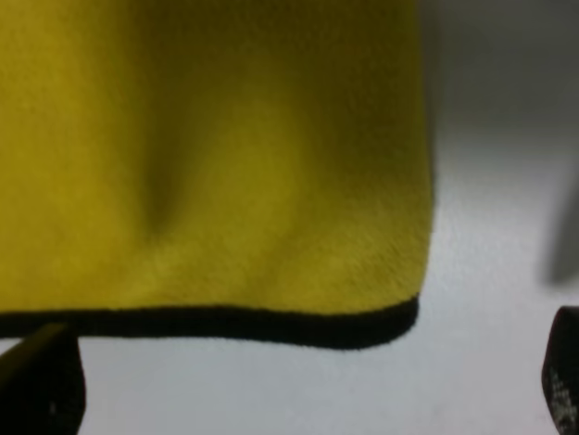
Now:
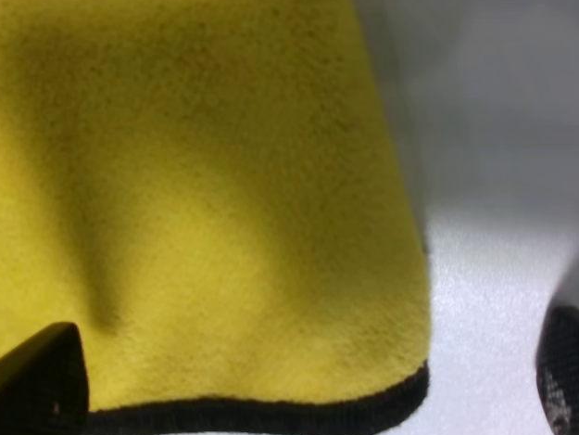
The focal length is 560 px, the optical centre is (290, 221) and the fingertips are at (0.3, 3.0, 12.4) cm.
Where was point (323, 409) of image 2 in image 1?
[327, 320]
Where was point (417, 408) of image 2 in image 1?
[405, 332]
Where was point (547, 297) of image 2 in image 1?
[538, 245]
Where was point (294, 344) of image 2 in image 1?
[311, 261]
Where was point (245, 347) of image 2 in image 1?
[265, 263]
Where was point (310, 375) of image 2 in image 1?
[321, 289]
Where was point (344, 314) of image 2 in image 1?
[358, 239]
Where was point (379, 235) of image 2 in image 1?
[399, 172]
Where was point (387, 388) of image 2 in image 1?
[385, 307]
